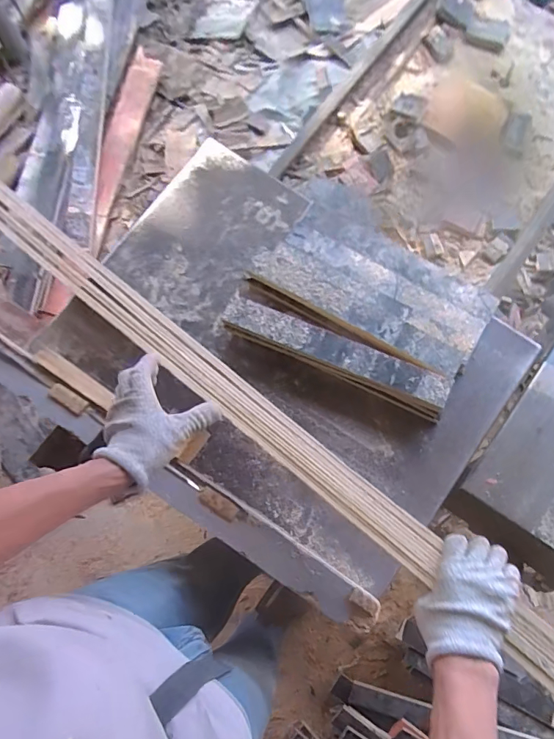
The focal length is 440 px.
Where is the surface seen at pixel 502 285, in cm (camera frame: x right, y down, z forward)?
(44.8, -15.3, 86.1)

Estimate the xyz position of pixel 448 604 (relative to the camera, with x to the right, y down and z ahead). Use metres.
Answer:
(0.176, 0.242, 0.386)

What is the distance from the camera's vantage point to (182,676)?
16.50 inches

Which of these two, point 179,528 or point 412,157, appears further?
point 179,528

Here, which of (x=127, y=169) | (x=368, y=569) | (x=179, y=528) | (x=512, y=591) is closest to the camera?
(x=512, y=591)

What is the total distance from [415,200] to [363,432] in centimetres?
52.7

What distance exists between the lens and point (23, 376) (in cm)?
77.6

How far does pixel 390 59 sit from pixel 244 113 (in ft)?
3.187

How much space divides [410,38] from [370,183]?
359mm

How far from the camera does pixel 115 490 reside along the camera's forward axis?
0.506 m

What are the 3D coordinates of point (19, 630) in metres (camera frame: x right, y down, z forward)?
(-0.194, 0.204, 0.331)

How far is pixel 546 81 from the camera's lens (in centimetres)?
102.0

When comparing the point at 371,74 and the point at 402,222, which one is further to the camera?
the point at 371,74

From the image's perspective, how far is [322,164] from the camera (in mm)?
1033

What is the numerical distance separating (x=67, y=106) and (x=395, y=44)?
1331 mm

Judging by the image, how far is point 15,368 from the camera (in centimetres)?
78.1

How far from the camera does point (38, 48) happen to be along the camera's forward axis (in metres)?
2.145

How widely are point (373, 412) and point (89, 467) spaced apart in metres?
0.431

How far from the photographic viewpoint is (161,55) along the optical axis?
2177 mm

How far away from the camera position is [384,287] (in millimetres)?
797

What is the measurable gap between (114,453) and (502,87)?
1080 mm

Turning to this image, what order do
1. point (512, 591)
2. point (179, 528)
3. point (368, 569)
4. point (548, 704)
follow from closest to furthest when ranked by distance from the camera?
point (512, 591)
point (368, 569)
point (548, 704)
point (179, 528)

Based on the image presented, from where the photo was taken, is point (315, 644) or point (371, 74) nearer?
point (371, 74)
